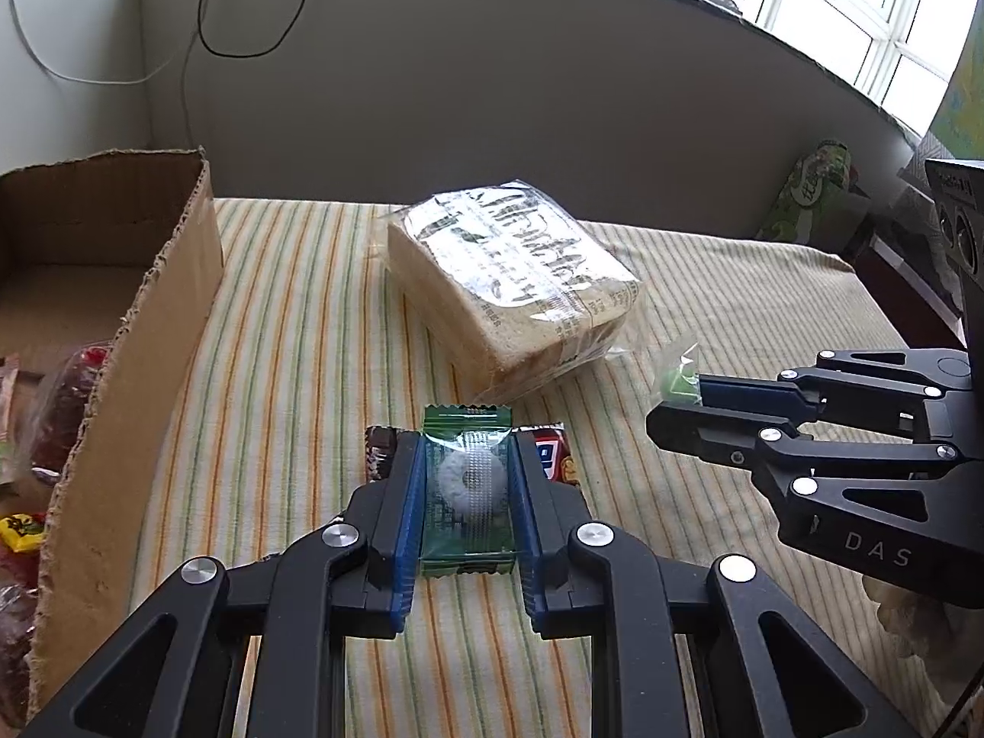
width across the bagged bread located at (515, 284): 3.4 inches
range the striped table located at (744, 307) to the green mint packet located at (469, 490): 10.0 inches
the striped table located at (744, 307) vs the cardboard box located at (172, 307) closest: The cardboard box
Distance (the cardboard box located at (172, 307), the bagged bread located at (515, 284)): 5.3 inches
